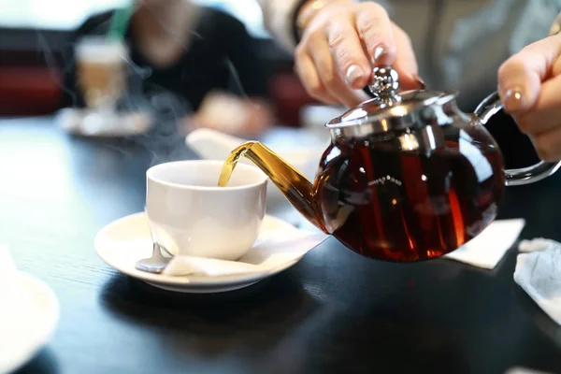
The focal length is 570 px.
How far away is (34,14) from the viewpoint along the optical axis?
283 centimetres

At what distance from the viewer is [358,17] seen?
734 millimetres

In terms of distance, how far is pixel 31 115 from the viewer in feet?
8.54

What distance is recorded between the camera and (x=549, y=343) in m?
0.43

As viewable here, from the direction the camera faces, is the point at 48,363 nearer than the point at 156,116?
Yes

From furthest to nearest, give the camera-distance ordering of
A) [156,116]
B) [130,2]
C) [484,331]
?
[130,2], [156,116], [484,331]

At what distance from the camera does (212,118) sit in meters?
1.59

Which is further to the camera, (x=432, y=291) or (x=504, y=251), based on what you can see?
(x=504, y=251)

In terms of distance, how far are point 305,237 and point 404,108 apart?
200mm

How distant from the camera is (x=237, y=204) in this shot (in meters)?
0.52

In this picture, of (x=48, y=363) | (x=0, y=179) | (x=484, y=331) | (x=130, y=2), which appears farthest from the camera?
(x=130, y=2)

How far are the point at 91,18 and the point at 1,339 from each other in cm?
193

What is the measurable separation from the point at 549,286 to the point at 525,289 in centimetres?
2

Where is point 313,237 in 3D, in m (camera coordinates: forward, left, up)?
(0.59, -0.03, -0.05)

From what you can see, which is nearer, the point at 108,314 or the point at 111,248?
the point at 108,314

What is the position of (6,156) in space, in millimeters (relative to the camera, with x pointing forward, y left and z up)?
(1044, 505, 56)

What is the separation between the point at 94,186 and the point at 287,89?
6.28ft

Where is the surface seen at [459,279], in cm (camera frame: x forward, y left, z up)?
(55, -17, -9)

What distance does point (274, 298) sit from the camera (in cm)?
49

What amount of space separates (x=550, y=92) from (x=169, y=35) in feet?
5.78

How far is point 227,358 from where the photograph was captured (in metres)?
0.39

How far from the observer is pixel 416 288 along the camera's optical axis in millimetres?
527

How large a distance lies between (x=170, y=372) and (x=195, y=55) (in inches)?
73.2
